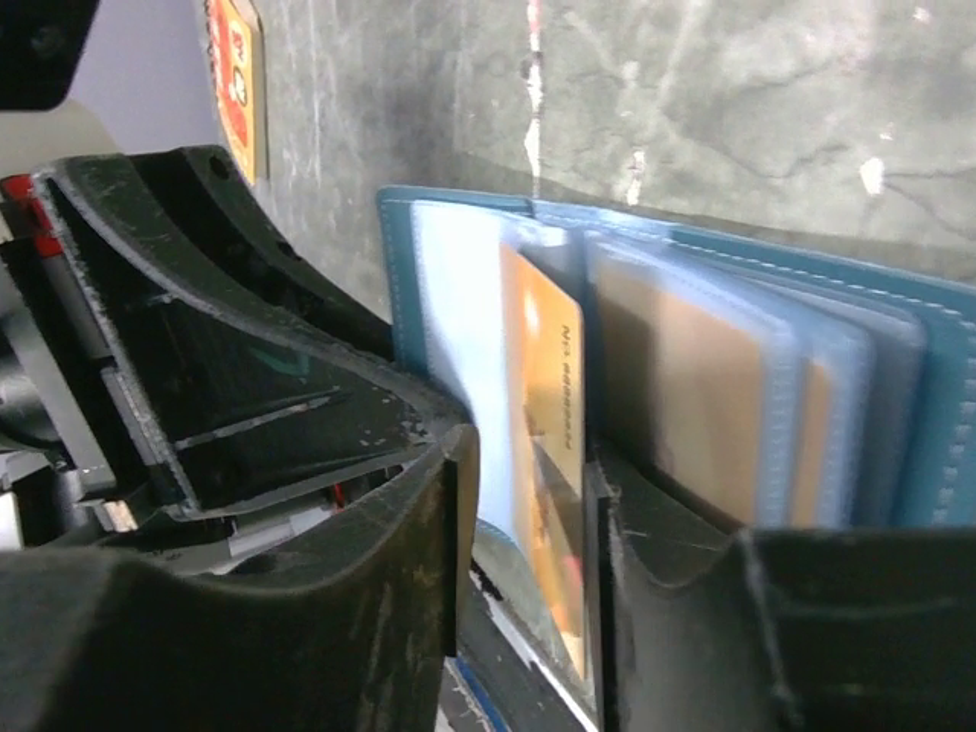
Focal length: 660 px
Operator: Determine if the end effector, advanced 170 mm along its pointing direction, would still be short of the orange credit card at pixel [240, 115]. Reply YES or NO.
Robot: YES
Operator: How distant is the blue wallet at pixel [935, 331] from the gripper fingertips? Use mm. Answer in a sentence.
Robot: The blue wallet at pixel [935, 331] lies roughly 89 mm from the fingertips.
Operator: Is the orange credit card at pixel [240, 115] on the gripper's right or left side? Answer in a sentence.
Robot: With the gripper as reference, the orange credit card at pixel [240, 115] sits to the left.
